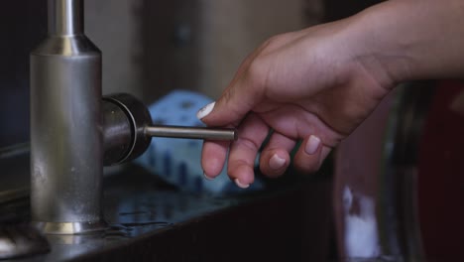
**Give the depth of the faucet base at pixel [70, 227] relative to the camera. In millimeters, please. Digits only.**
892

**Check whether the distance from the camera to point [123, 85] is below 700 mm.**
No.

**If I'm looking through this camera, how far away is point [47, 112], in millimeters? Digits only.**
872

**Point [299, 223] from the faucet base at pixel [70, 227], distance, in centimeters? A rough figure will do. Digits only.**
34

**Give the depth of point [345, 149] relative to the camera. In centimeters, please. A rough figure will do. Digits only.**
132

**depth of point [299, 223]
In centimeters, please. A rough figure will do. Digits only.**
118

